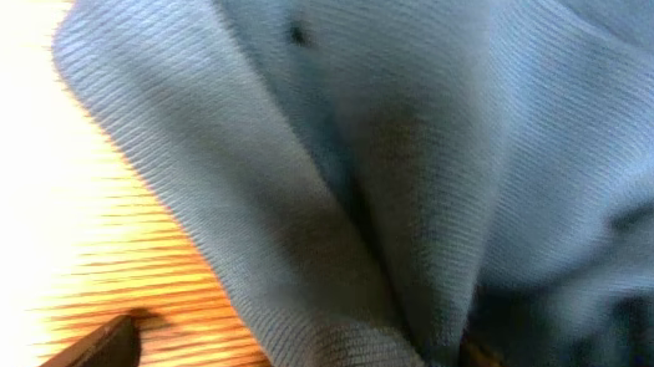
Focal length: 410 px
vertical offset, wrist-cam image, gripper line to the fabric at column 399, row 130
Up 50 mm.

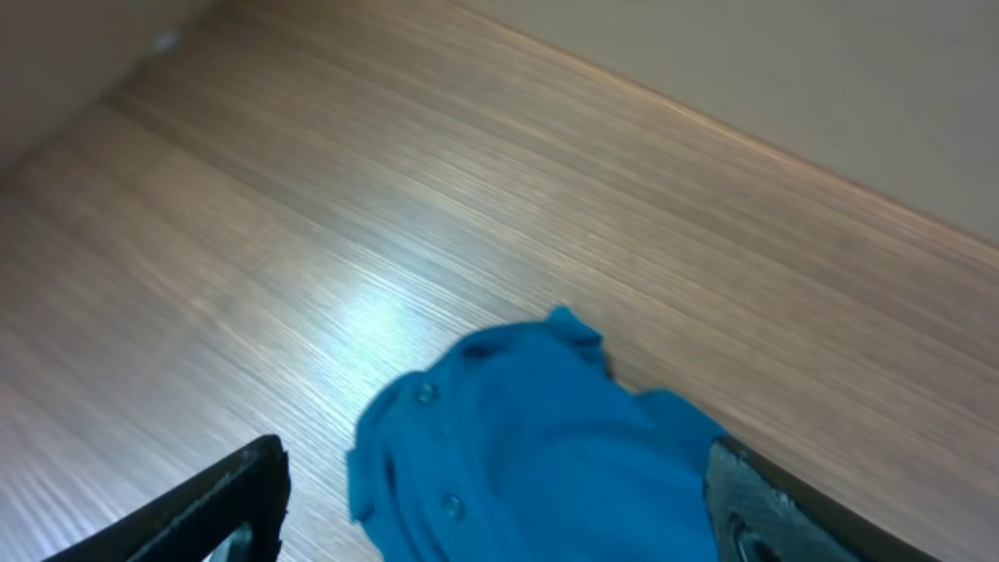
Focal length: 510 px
vertical offset, wrist-cam image, gripper line to the blue fabric at column 522, row 465
Down 125 mm.

